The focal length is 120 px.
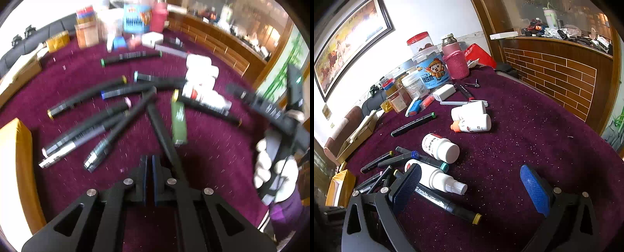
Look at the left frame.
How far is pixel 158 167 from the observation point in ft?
0.309

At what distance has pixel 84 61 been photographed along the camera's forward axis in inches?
9.14

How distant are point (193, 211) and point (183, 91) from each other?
17.0 cm

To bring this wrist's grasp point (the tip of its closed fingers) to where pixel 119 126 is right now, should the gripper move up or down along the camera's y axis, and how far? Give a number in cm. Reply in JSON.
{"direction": "up", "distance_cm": 3.6}

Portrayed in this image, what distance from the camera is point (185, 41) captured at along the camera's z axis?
33.3 centimetres

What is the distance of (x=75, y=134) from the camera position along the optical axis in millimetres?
134

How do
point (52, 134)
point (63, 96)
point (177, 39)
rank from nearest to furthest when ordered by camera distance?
point (52, 134)
point (63, 96)
point (177, 39)

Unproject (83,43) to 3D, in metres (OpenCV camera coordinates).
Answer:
(-0.202, -0.258, 0.260)

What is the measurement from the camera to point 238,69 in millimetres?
626

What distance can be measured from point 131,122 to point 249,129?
0.799ft

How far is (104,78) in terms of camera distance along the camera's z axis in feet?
0.672

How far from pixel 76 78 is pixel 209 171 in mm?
288

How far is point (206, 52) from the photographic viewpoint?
302 mm

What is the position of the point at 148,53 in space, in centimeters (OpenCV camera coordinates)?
(-0.1, -17.8, 24.6)

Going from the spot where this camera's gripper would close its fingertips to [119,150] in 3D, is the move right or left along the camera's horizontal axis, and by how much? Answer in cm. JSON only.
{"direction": "left", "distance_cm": 3.7}

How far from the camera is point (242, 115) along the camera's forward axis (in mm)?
207

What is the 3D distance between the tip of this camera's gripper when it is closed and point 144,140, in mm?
30

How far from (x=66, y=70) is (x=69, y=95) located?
10.2 centimetres

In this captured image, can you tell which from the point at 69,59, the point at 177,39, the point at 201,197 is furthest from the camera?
the point at 177,39

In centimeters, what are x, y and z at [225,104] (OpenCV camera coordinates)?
(14.0, -4.2, 18.4)

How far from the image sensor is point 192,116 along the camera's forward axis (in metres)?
0.183

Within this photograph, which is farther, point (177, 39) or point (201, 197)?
point (177, 39)

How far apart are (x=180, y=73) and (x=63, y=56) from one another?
350 millimetres

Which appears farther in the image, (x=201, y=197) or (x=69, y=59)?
(x=69, y=59)

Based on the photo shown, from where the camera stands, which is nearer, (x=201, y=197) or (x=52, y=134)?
(x=201, y=197)

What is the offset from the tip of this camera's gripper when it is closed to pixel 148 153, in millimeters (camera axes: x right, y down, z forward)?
(-1, -3, 15)
